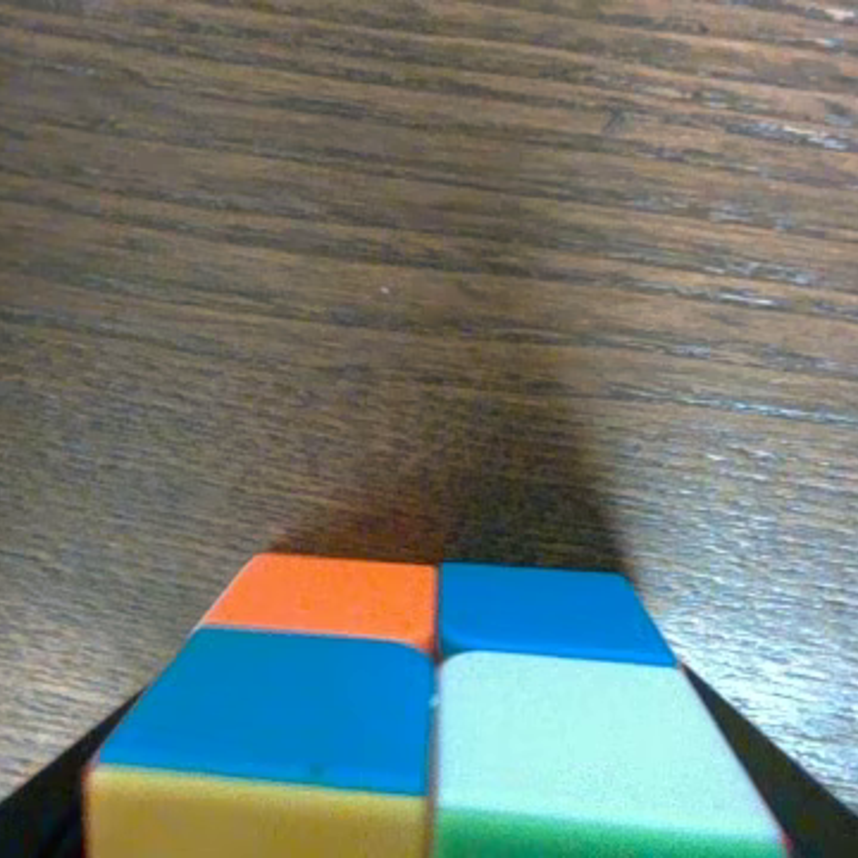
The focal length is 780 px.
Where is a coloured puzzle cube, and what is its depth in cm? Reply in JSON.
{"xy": [270, 759], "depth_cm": 5.7}
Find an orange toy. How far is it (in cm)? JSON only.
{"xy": [296, 594], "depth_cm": 8.6}
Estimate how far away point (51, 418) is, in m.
0.10
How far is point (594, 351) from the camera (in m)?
0.10
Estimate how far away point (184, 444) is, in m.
0.10
